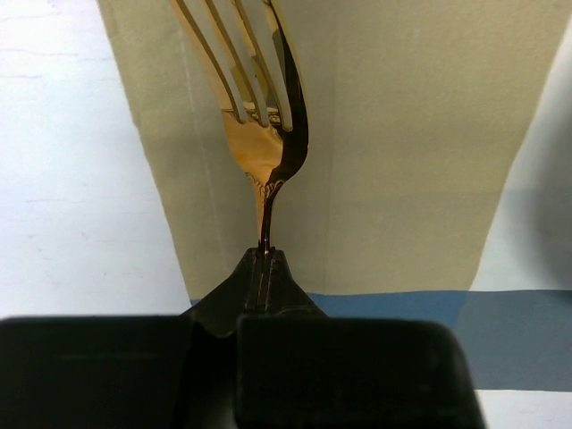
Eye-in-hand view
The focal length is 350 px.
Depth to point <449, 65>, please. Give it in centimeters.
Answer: 12 cm
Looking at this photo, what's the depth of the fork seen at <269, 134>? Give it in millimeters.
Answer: 108 mm
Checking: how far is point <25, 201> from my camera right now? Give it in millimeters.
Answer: 162 mm
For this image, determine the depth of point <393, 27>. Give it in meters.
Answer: 0.11 m
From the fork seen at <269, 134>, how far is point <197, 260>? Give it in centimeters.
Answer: 9 cm
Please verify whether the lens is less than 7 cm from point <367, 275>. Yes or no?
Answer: no
